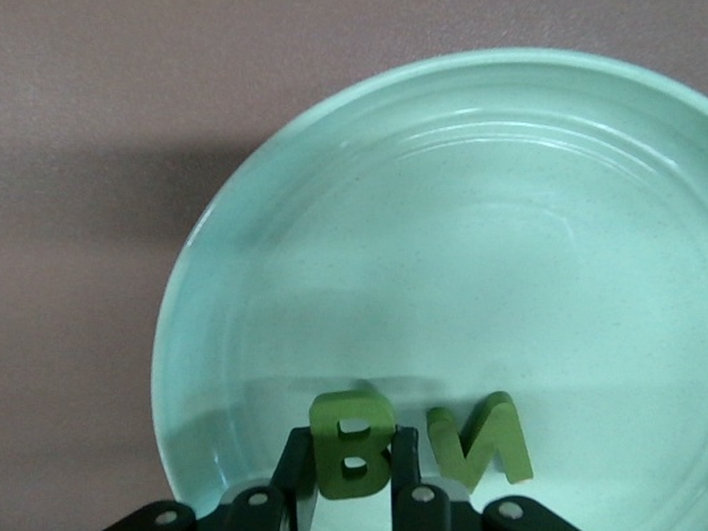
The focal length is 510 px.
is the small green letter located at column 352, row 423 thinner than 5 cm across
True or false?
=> true
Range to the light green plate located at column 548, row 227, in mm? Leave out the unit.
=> 151
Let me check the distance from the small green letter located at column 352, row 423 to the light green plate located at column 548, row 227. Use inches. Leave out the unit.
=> 3.3
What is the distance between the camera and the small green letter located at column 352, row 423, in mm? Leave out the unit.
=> 156
